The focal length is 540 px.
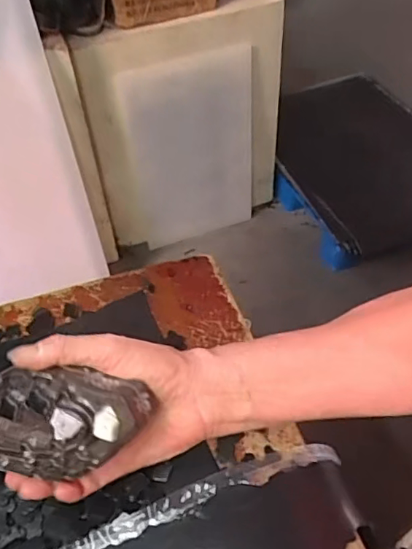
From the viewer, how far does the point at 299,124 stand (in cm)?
177.2

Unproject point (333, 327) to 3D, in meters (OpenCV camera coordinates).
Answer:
(0.094, 0.039, 0.398)

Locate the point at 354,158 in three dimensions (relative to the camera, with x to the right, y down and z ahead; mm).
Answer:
(468, -366, 1734)

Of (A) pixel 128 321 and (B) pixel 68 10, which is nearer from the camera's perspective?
(A) pixel 128 321

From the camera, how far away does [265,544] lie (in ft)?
1.208

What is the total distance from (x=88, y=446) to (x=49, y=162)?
1.325m

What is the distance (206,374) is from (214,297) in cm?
19.2

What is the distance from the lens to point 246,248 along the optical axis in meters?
1.835

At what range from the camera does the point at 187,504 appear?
38.4cm

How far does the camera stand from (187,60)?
150.8cm

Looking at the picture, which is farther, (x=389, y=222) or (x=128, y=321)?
(x=389, y=222)

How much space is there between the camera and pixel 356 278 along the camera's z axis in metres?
1.652

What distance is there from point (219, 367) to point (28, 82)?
1.255 meters

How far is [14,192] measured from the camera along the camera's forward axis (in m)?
1.537

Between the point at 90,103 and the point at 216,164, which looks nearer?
the point at 90,103

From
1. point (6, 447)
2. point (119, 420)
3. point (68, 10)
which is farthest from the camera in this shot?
point (68, 10)

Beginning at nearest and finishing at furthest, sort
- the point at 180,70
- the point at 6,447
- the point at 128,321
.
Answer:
the point at 6,447 < the point at 128,321 < the point at 180,70

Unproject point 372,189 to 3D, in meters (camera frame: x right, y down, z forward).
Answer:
(0.512, -0.258, 1.677)

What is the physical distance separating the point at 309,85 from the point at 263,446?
1992 mm

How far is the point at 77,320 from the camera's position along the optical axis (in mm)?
533

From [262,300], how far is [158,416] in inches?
51.88

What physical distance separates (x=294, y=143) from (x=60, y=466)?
5.062 ft

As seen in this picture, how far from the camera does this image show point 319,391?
1.246 ft
